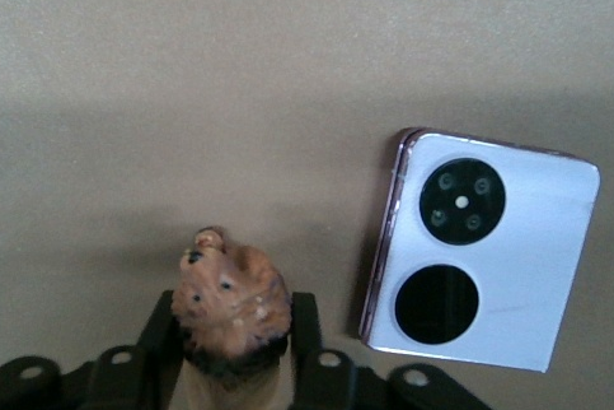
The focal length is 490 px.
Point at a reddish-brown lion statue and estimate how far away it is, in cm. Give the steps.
Pixel: (230, 308)
Edge pixels: (182, 340), (287, 340)
Span in the image = 287 - 182 = 105 px
Actual span ≈ 2.8 cm
Distance = focal length · actual span / span in the image = 490 · 2.8 / 105 = 13.1 cm
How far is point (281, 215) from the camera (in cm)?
18.7
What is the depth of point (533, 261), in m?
0.18
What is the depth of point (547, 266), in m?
0.18
